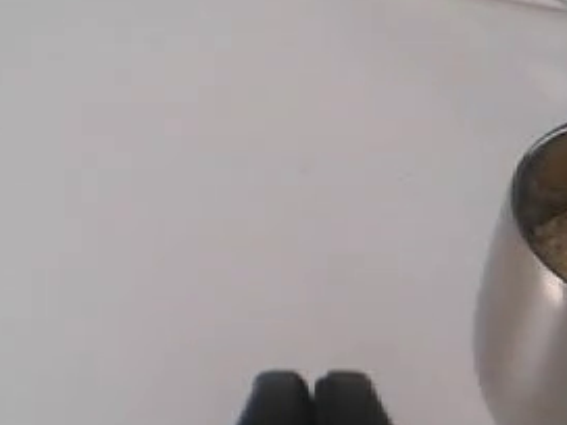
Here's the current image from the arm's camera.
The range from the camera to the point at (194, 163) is 35 centimetres.
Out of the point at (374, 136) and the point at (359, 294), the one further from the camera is the point at (374, 136).
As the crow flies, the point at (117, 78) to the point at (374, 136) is 10 centimetres.
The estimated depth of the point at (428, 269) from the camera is 31 centimetres.
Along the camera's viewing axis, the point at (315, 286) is 31 centimetres out.
